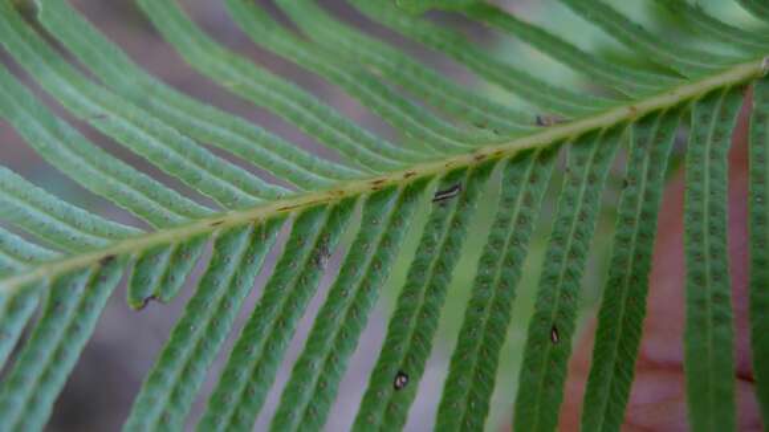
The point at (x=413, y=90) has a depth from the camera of 17.4 cm.
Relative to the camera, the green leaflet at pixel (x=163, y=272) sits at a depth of 15.4 cm.
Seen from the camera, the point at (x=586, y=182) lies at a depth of 16.5 cm.
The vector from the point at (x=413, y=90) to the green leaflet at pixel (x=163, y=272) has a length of 4.7 cm.
